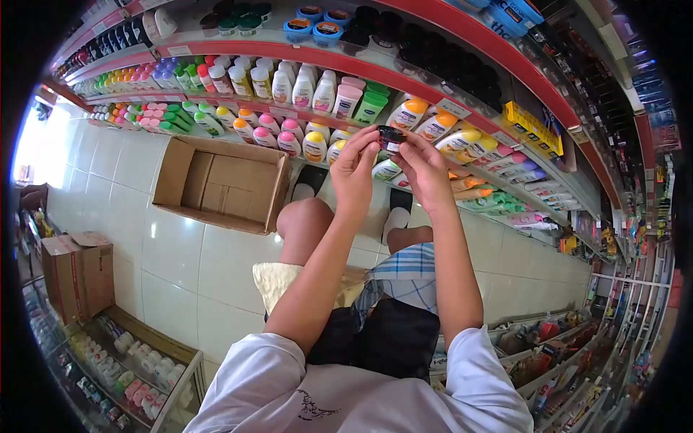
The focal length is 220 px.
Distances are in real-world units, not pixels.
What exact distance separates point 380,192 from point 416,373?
792mm

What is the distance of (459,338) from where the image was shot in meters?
0.31

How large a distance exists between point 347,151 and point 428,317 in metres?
0.37

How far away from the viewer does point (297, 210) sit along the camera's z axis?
1.400 ft

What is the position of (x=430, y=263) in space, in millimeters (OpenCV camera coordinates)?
(164, 93, 431)

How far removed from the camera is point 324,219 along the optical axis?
1.313 feet

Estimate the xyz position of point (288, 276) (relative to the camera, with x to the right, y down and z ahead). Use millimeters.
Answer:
(-112, 103, 373)

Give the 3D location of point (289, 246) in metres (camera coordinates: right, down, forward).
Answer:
(-0.114, 0.053, 0.395)

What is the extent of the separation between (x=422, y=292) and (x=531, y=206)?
2.759ft

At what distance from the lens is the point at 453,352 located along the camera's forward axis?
0.30m

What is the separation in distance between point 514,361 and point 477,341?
941mm

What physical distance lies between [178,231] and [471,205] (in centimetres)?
263.4

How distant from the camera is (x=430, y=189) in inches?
12.48

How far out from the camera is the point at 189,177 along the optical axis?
765 millimetres

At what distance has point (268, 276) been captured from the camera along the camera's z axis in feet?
1.26

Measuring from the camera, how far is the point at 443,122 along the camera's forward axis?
45.8 cm

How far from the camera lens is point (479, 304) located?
0.33 meters
